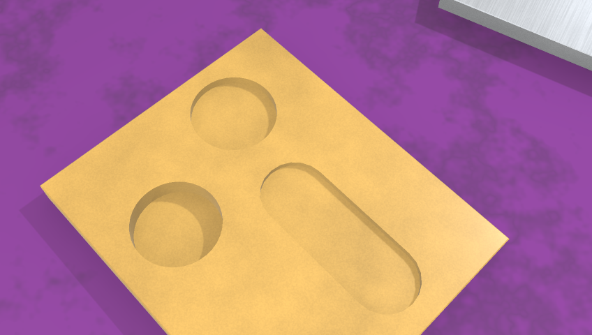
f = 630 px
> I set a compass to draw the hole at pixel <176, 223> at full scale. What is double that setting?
4 cm.
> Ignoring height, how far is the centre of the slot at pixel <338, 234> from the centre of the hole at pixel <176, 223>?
7 cm.
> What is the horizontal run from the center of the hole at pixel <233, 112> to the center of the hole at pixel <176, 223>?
6 cm.
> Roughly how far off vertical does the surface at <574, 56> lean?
22 deg.
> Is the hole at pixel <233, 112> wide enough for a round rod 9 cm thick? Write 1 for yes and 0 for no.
0
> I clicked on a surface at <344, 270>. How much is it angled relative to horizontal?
0 deg.
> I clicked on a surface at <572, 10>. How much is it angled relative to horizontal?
22 deg.
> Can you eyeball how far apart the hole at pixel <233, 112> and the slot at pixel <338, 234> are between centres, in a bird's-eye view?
8 cm.
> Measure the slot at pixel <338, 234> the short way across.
3 cm.
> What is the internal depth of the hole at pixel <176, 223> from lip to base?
1 cm.
